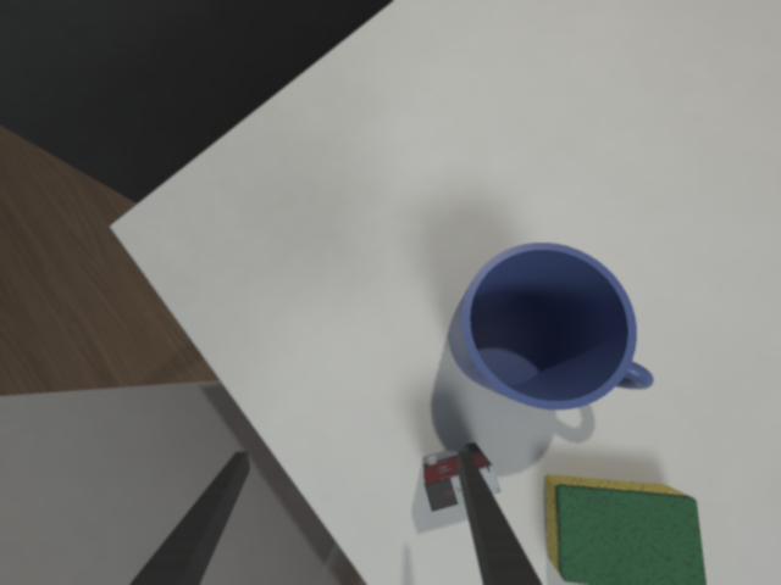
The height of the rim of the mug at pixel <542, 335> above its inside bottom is 10.5 cm.
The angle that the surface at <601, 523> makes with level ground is 0 degrees.
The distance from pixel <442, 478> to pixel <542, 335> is 14.6 cm.
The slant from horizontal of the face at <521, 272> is 89 degrees.
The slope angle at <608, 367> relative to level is 90 degrees.
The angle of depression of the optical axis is 77 degrees.
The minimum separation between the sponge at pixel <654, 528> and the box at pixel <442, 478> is 5.0 cm.
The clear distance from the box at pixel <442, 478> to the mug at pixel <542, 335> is 4.3 cm.
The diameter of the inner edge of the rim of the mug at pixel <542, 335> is 8.5 cm.
